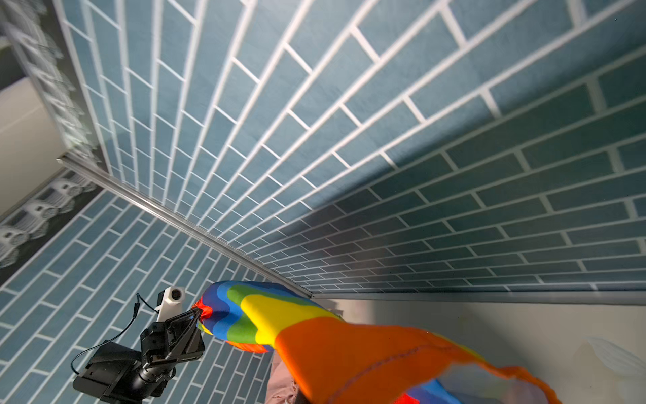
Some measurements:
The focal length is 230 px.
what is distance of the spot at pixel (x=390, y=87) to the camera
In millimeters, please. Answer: 238 mm.
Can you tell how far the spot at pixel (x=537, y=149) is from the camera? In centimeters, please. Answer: 23.7 cm.
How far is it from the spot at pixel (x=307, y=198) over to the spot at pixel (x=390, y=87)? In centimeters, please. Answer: 26.8 cm.
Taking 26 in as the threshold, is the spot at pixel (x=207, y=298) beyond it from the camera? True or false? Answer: False.
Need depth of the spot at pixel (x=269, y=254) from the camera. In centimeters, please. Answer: 82.4 cm.
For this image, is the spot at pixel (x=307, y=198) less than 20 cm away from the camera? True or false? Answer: False.
